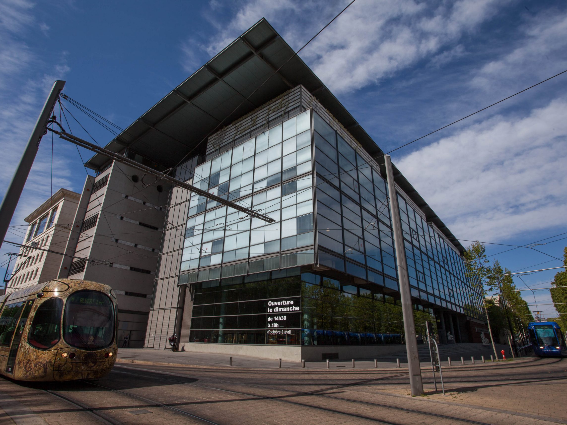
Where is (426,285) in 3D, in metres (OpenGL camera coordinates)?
(20.47, -10.42, -44.72)

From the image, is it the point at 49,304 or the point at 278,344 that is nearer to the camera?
the point at 49,304

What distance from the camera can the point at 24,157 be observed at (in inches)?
283

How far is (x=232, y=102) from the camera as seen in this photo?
3328 centimetres

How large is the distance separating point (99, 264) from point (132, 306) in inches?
266

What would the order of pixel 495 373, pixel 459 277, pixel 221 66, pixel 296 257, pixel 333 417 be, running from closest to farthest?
pixel 333 417 < pixel 495 373 < pixel 296 257 < pixel 221 66 < pixel 459 277

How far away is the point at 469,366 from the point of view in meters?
20.7

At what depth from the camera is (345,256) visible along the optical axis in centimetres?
2645

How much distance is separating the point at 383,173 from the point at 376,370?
99.7 ft

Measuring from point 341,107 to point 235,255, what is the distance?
19211 mm

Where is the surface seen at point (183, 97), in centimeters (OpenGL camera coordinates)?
(-1041, 1204, -3251)

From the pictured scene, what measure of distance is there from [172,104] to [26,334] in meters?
29.5

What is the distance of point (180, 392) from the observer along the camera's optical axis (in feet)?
29.8

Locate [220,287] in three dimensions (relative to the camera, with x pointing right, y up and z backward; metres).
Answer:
(-6.00, -7.19, -29.74)

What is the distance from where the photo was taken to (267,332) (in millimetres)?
24860

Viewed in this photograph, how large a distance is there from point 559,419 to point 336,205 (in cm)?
2112

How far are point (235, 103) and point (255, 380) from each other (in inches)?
1111

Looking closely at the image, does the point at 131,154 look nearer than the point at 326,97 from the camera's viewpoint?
No

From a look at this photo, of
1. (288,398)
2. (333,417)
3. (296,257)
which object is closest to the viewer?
(333,417)

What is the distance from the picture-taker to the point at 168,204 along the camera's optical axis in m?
41.9

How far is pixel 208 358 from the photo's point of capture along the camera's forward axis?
23.2 m

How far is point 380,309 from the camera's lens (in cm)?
3249
